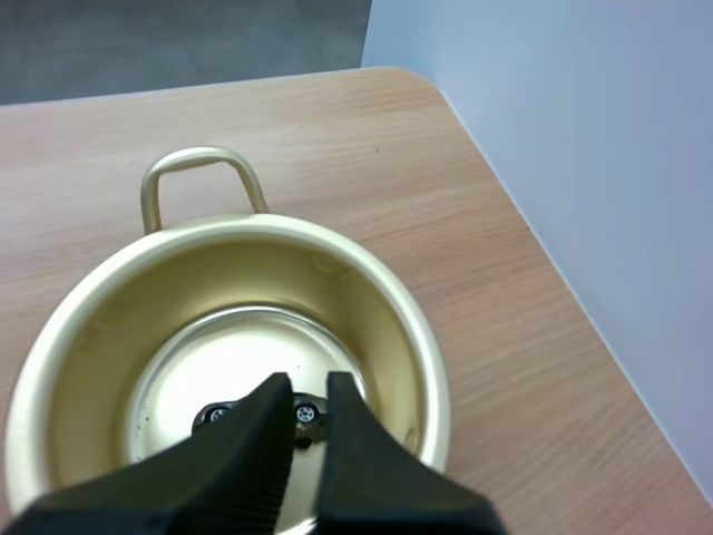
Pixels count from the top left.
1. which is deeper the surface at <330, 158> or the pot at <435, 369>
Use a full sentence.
When the surface at <330, 158> and the pot at <435, 369> are compared by camera distance, the farther is the surface at <330, 158>.
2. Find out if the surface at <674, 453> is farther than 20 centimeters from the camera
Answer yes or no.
yes
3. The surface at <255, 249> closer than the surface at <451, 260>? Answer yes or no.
yes
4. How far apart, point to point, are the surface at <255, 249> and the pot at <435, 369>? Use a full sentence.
A straight line from the surface at <255, 249> to the pot at <435, 369> would be 10.2 centimeters long.
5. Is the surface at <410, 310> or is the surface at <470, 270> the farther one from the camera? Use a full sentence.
Looking at the surface at <410, 310> and the surface at <470, 270>, the one further back is the surface at <470, 270>.
